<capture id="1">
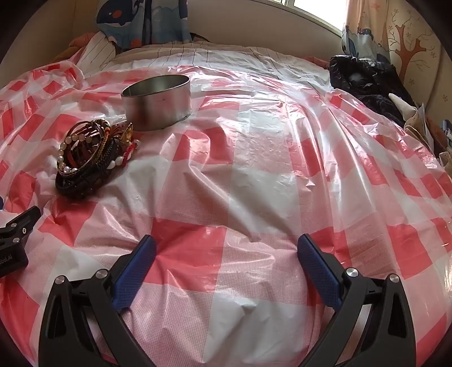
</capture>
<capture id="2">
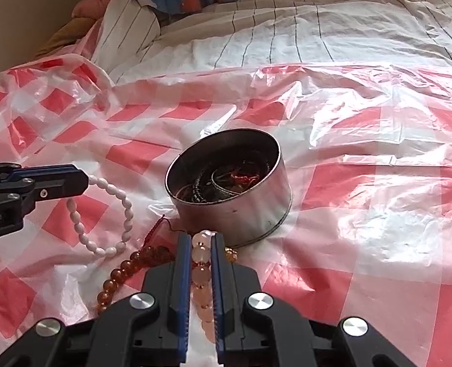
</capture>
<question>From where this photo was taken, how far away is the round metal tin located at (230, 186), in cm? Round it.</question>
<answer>The camera is 25 centimeters from the round metal tin located at (230, 186).</answer>
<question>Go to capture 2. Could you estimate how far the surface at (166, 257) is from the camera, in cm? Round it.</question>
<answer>23 centimeters.</answer>
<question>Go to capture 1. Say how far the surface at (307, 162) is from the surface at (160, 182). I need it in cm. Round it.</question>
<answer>About 13 centimeters, straight-line.</answer>
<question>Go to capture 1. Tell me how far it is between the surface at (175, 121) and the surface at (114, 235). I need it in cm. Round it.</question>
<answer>Roughly 16 centimeters.</answer>
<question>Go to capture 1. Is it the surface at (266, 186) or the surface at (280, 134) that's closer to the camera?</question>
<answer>The surface at (266, 186).</answer>
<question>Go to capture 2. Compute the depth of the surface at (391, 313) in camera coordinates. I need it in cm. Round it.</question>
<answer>It's roughly 14 centimeters from the lens.</answer>
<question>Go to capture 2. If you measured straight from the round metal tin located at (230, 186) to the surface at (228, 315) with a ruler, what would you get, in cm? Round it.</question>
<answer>Around 18 centimeters, point to point.</answer>
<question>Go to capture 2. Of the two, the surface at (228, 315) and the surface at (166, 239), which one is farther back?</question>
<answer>The surface at (166, 239).</answer>
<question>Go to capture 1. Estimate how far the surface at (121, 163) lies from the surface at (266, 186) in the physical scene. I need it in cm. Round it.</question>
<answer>Just about 13 centimeters.</answer>
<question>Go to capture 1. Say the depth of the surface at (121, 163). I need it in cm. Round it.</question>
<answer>Around 14 centimeters.</answer>
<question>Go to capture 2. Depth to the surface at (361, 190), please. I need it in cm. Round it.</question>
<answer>About 22 centimeters.</answer>
